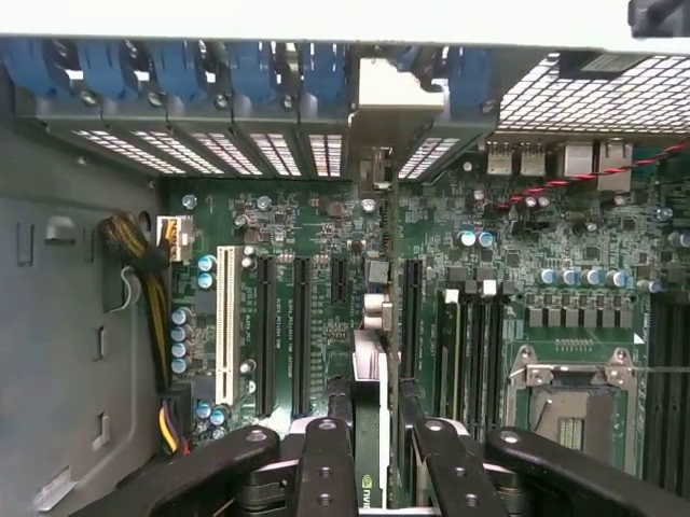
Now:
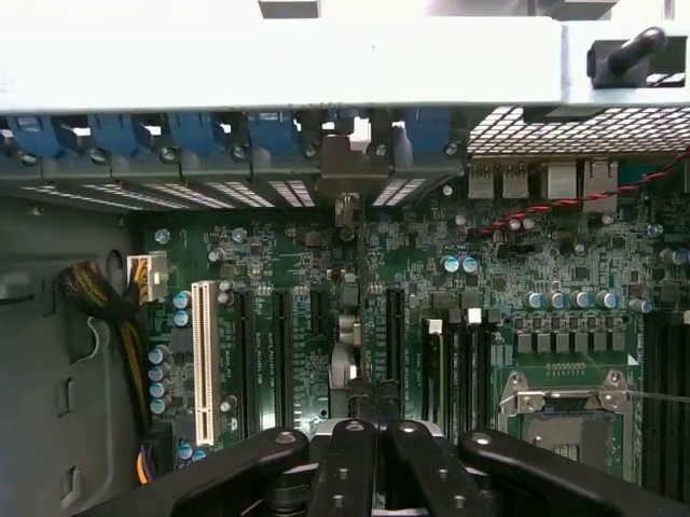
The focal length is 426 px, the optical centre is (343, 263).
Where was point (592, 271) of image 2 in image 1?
[602, 252]
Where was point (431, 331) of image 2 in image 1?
[448, 300]
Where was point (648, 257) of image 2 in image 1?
[657, 240]
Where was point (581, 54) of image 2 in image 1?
[623, 5]
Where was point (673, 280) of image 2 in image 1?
[680, 263]
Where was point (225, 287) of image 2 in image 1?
[250, 251]
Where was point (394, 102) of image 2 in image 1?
[450, 43]
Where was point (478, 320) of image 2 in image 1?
[492, 292]
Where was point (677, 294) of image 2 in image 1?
[683, 276]
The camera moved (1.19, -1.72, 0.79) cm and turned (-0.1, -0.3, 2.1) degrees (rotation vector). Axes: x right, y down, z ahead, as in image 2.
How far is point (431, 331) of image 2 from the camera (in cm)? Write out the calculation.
In image 1: (448, 300)
Lens distortion: small
With the camera's turn undone = (448, 300) rotated by (0.1, 0.3, -2.1) degrees = (452, 295)
Parallax in y = 295 - 331 = -36 px
Pixels from centre = 295 - 263 = 32 px
Depth = (focal length * move down - pixels from centre * move ahead) / parallax = (426 * (-1.72) - 32 * 0.79) / (-36) = (-732.72 - 25.28) / (-36) = -758 / (-36) = 21.1 cm
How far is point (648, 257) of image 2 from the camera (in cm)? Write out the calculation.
In image 1: (657, 240)
Lens distortion: small
With the camera's turn undone = (657, 240) rotated by (0.1, 0.3, -2.1) degrees = (659, 228)
Parallax in y = 228 - 257 = -29 px
Pixels from centre = 228 - 263 = -35 px
Depth = (focal length * move down - pixels from centre * move ahead) / parallax = (426 * (-1.72) - (-35) * 0.79) / (-29) = (-732.72 - (-27.65)) / (-29) = -705.07 / (-29) = 24.3 cm
